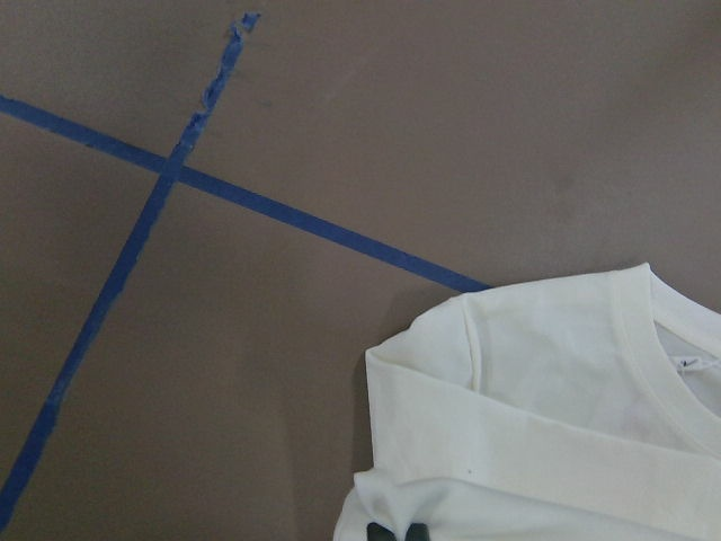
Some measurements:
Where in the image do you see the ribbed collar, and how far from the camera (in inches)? (651, 354), 12 in
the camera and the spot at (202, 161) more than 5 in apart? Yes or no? Yes
